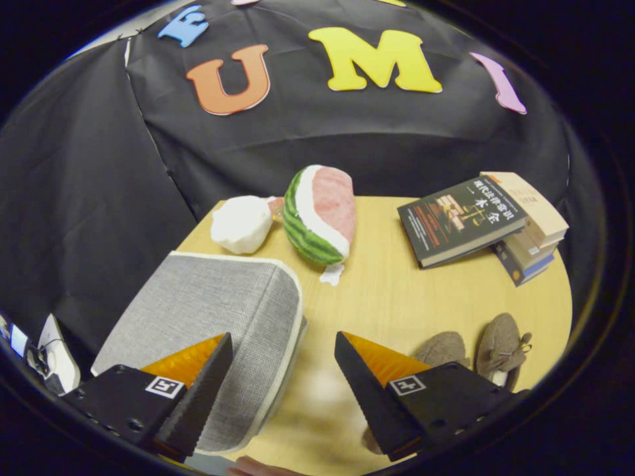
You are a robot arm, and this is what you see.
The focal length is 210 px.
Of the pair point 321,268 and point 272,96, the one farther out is point 272,96.
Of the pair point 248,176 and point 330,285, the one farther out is point 248,176.
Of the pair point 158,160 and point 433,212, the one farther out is point 158,160.
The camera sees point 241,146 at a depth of 0.657 metres.
